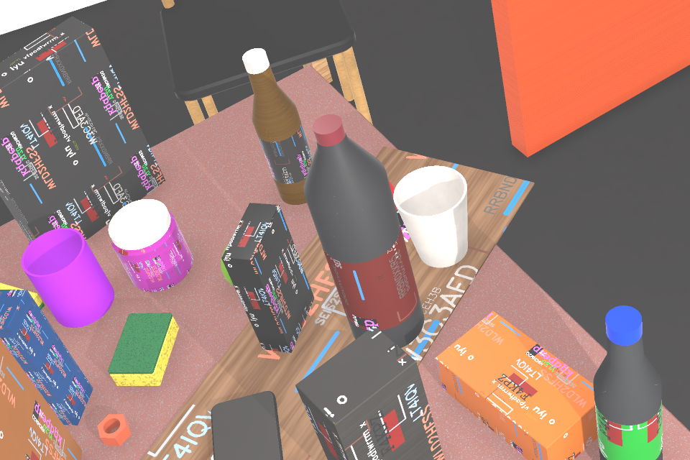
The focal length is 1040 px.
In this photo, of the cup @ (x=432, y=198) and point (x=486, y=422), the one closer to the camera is point (x=486, y=422).
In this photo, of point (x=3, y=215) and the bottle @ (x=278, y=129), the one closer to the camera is the bottle @ (x=278, y=129).
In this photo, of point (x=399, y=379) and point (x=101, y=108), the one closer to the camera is point (x=399, y=379).
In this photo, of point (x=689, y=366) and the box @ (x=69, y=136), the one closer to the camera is the box @ (x=69, y=136).
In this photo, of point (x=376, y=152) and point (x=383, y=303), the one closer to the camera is point (x=383, y=303).
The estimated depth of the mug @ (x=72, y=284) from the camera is 4.3 ft.
